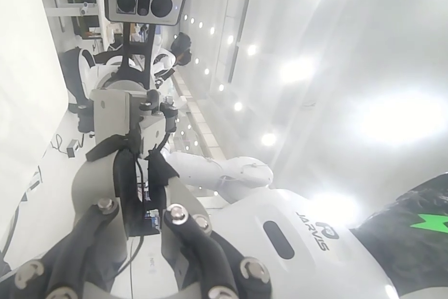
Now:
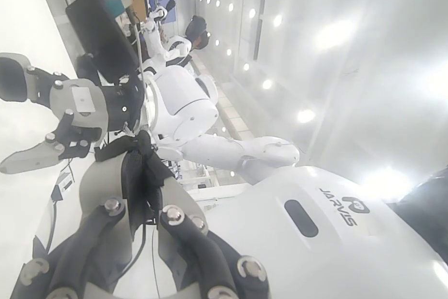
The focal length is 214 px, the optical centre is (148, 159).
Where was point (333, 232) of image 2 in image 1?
[308, 255]
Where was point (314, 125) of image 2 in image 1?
[275, 149]
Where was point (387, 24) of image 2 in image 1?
[341, 69]
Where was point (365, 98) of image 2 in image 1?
[319, 130]
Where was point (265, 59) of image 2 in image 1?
[238, 83]
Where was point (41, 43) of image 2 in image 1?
[29, 32]
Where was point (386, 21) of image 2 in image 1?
[340, 66]
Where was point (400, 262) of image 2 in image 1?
[364, 286]
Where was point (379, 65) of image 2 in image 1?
[332, 103]
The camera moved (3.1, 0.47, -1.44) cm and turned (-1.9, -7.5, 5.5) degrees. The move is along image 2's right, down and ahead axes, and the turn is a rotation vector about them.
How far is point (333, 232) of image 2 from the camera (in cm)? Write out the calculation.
Match in image 1: (308, 255)
Lens distortion: small
Without the rotation = (308, 255) rotated by (1.9, 7.5, -5.5) degrees = (363, 239)
Disparity in x = 363 - 333 = 30 px
Pixels from centre = 363 - 148 = 215 px
Depth = (focal length * move right - pixels from centre * move ahead) / disparity = (214 * 3.1 - 215 * (-1.44)) / 30 = (663.4 - (-309.6)) / 30 = 973 / 30 = 32.4 cm
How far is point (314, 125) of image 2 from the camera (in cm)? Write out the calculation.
Match in image 1: (275, 149)
Lens distortion: small
Without the rotation = (275, 149) rotated by (1.9, 7.5, -5.5) degrees = (315, 126)
Disparity in x = 315 - 314 = 1 px, too small to triangulate
Estimated depth ~ 438.1 cm
